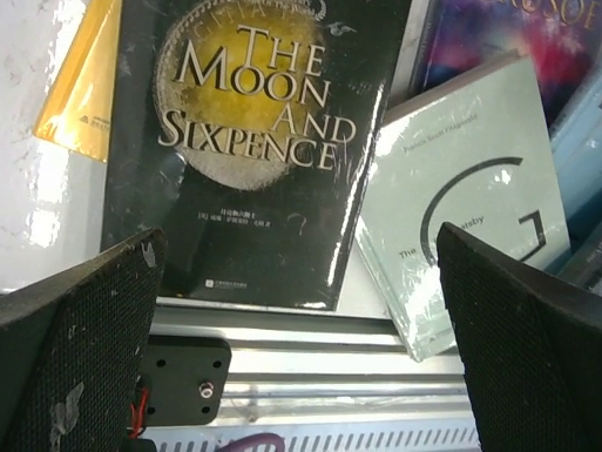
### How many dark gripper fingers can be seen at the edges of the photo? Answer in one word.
Two

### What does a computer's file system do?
It organizes how files are stored, named and found on a storage device.

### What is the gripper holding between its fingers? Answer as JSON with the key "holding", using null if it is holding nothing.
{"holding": null}

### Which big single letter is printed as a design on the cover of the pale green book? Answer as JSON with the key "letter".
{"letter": "G"}

### Estimate how much forward motion is left before the fingertips draw level with the yellow book seen at (86, 75). Reply in plain English.
The yellow book seen at (86, 75) is 12.1 centimeters ahead.

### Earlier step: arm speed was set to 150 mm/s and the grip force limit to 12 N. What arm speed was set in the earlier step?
150 mm/s

### For alignment with the yellow book seen at (86, 75), would you move the gripper left or right? Reply in plain English.
Should be left.

